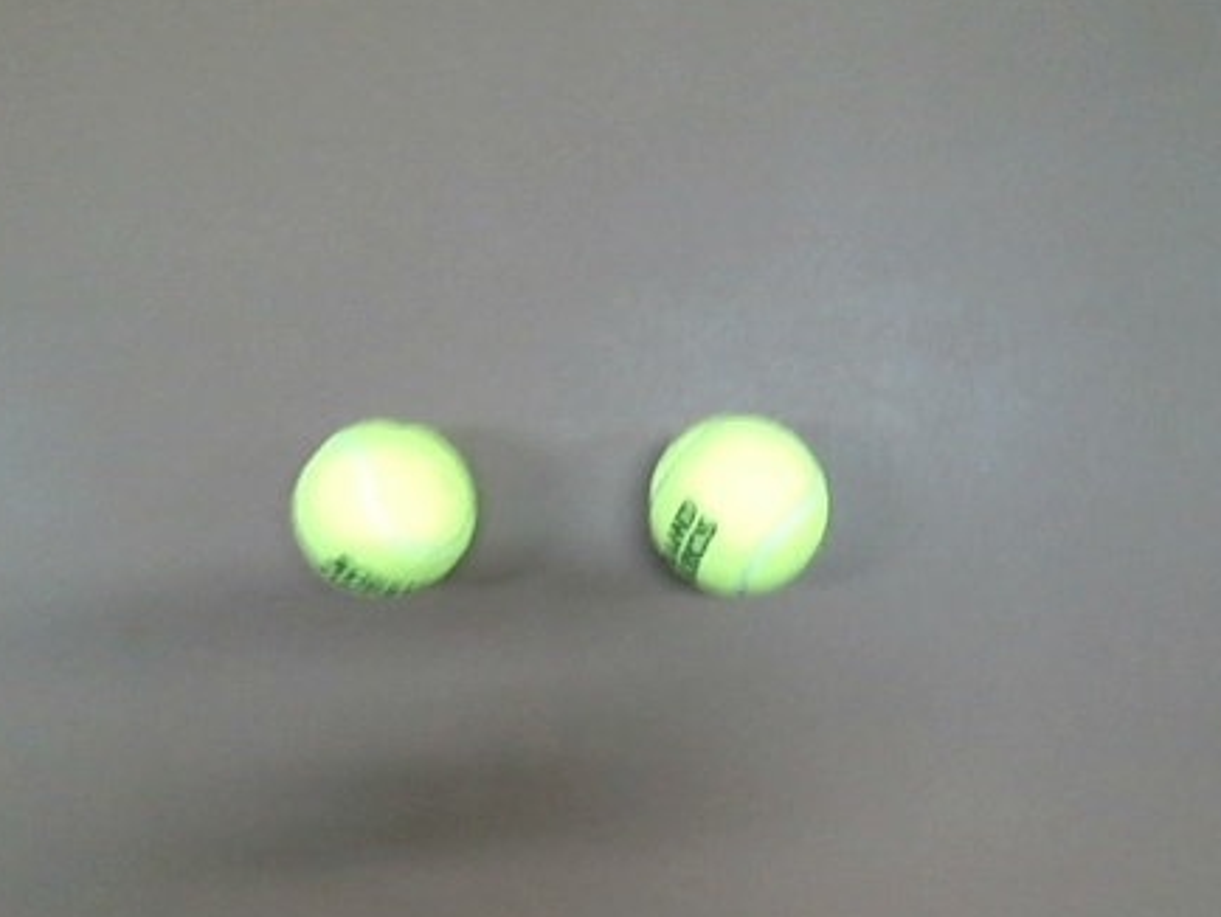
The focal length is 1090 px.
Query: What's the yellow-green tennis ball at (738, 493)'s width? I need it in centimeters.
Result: 6.7 cm
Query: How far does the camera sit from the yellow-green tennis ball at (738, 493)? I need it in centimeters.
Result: 39.9 cm
